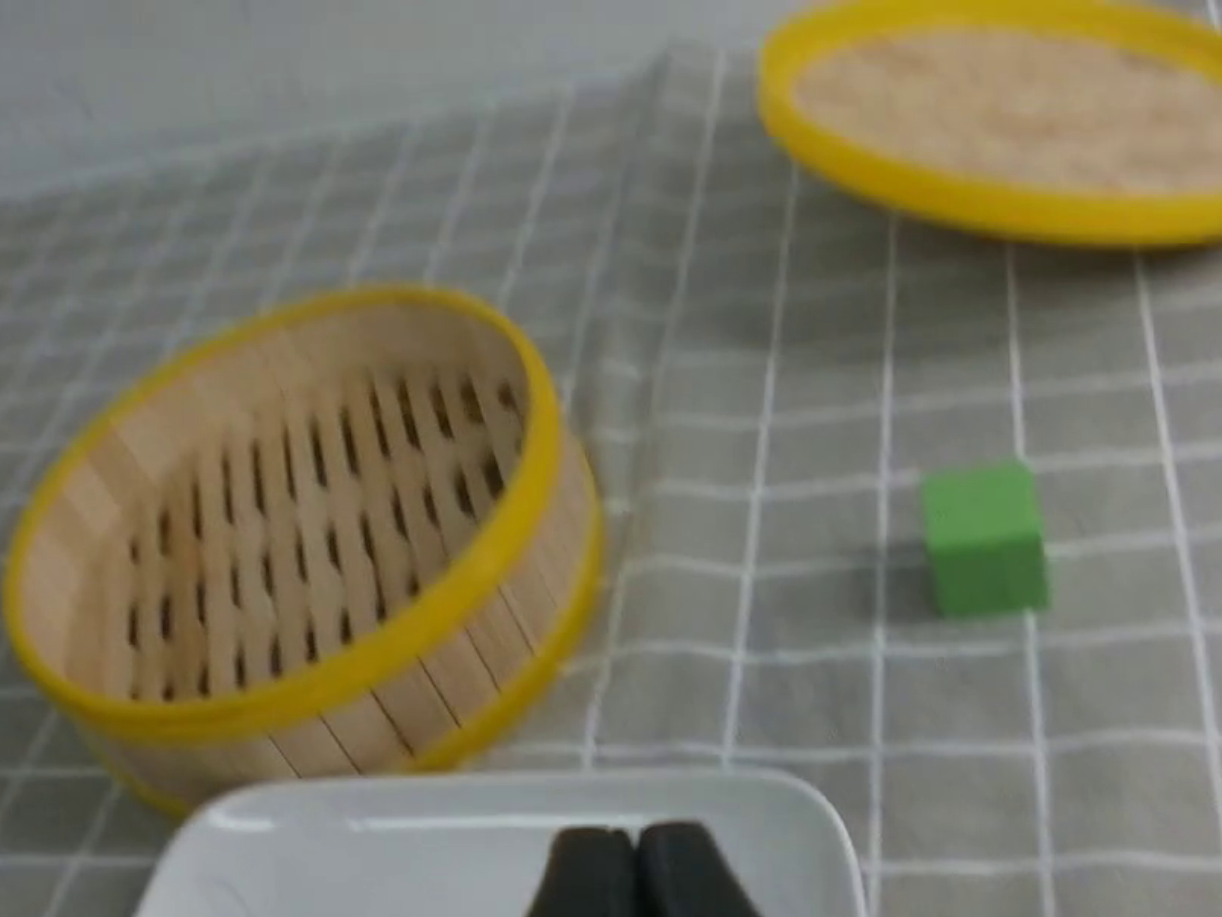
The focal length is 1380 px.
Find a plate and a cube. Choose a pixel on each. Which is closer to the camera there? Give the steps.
Plate: pixel (988, 207), depth ~ 50.2 cm
Cube: pixel (981, 499), depth ~ 45.5 cm
Depths: 45.5 < 50.2
Closer to the camera: cube
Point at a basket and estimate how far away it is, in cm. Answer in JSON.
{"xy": [306, 560], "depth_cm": 53.5}
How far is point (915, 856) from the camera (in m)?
0.41
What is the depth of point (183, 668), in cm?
51.4
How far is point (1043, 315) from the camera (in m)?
0.56
